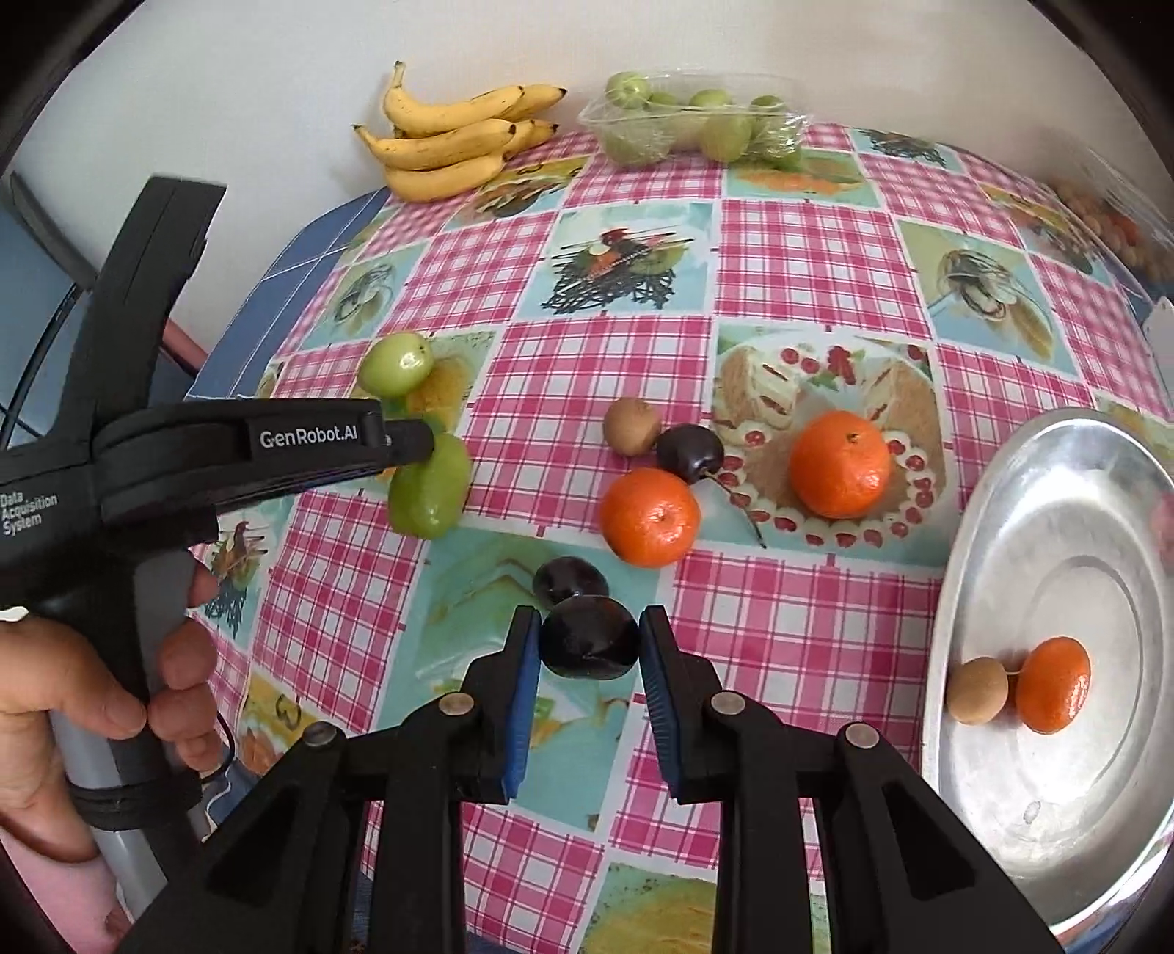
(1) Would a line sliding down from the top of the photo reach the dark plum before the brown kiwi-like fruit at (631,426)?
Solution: no
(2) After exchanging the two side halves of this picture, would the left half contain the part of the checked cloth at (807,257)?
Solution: yes
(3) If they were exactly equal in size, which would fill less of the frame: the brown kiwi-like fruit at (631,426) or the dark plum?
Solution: the brown kiwi-like fruit
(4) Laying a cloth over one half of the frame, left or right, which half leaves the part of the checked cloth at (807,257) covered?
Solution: right
